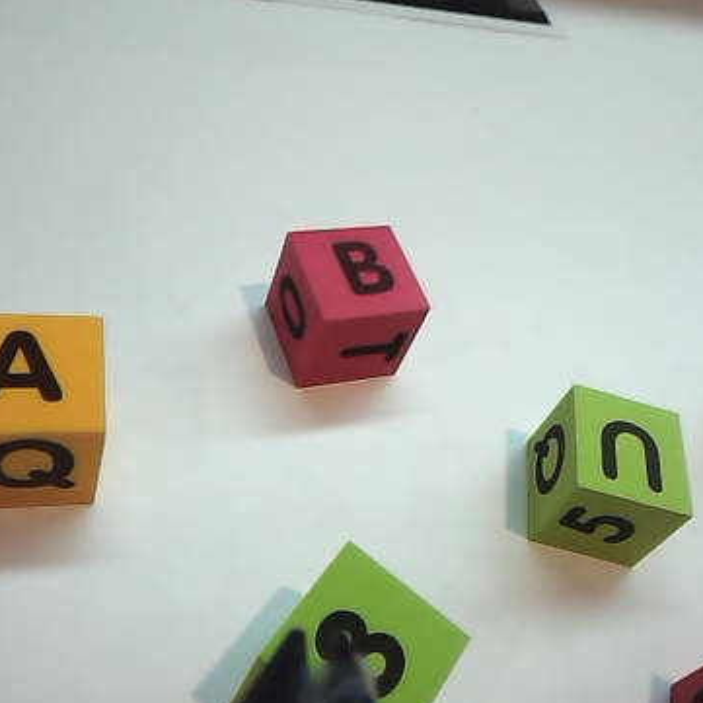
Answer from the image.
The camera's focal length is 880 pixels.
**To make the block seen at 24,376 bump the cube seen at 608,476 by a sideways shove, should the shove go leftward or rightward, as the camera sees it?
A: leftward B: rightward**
B

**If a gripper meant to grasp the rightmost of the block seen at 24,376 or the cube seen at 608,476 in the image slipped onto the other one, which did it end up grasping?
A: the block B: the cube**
A

